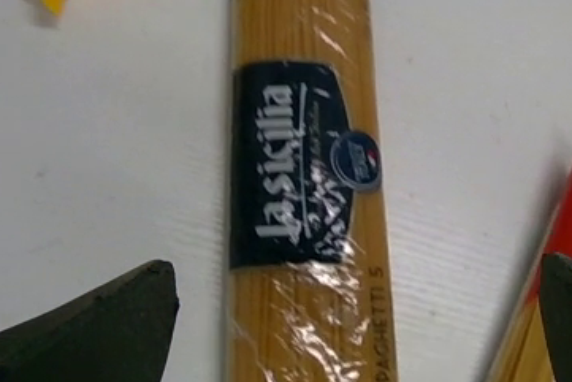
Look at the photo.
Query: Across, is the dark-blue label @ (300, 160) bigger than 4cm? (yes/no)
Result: Yes.
